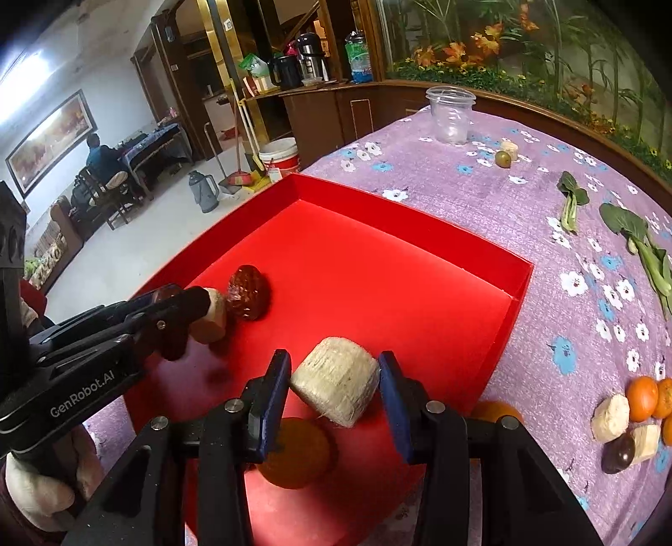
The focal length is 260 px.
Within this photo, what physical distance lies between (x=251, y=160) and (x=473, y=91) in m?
1.76

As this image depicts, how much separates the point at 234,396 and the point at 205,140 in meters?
3.75

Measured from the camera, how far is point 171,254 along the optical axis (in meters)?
1.63

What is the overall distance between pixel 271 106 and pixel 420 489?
7.247 ft

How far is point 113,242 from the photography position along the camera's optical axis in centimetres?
213.7

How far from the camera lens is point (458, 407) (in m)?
0.12

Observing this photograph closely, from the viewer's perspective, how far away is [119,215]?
2.54 metres

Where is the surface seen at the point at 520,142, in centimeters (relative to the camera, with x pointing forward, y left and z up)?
(31.6, -34.2, 26.9)

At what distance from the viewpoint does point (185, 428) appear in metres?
0.07

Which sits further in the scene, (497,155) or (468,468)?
(497,155)

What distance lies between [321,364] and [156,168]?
13.508 ft

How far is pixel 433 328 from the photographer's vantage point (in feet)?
0.49

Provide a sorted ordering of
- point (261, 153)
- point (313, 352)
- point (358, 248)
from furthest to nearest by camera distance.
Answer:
point (261, 153), point (358, 248), point (313, 352)

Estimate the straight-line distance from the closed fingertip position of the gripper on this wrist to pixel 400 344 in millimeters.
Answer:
44

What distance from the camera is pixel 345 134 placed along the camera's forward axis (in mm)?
1256

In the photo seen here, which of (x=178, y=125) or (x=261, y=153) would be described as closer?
(x=261, y=153)

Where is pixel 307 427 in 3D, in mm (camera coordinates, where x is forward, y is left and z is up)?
(105, 11, -62)

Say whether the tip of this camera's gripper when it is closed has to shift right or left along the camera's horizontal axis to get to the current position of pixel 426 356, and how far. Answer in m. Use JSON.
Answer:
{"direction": "right", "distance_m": 0.054}

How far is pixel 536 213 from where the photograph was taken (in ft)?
0.65

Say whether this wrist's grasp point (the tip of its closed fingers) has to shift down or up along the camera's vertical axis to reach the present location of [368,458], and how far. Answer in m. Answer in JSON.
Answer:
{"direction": "down", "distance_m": 0.049}

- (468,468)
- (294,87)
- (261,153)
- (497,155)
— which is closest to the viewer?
(468,468)

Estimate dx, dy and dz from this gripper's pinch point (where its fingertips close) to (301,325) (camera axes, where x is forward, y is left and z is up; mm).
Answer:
(40, 21, 13)

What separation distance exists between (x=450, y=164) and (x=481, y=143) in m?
0.13

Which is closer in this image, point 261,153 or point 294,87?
point 294,87

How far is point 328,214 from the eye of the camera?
238mm

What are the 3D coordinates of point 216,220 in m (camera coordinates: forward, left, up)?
(1.759, 0.870, 0.525)

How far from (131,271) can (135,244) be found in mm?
462
